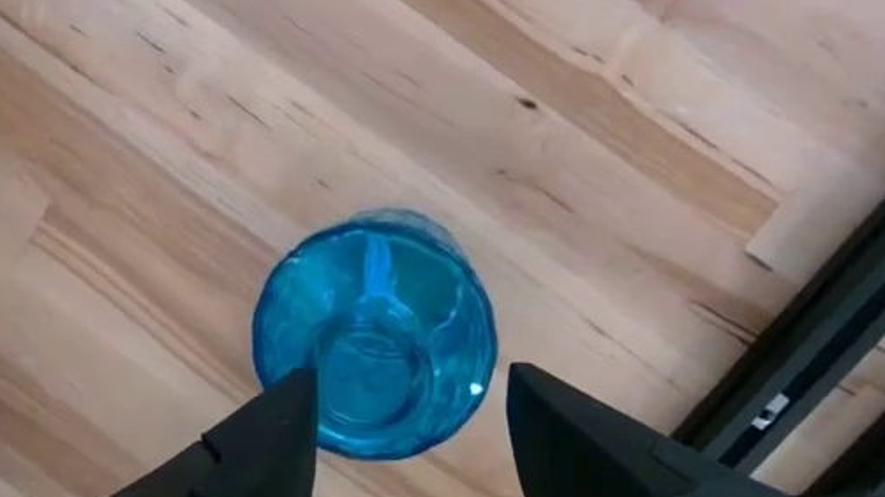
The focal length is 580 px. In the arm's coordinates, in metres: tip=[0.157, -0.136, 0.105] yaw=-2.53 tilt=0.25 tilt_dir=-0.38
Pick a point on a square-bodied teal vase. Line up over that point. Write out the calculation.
Square-bodied teal vase: pixel (374, 316)
Where the gripper would land: (418, 367)
Gap right in the picture ≈ -0.010 m
Gap up in the picture ≈ 0.010 m
Picture right, in the arm's axes = (cos(yaw), sin(yaw)) = (cos(-2.53), sin(-2.53)) = (-0.819, -0.574)
Picture up, in the arm's axes = (-sin(yaw), cos(yaw)) = (0.574, -0.819)
Move = gap right · picture right + gap up · picture up = -0.010 · (-0.819, -0.574) + 0.010 · (0.574, -0.819) = (0.014, -0.002) m
New position = tip + move = (0.157, -0.136) + (0.014, -0.002) = (0.171, -0.138) m
Distance to move = √(0.014² + (-0.002)²) = 0.014 m
Lined up to begin with (within 0.02 m)? 0.014 < 0.02, so yes
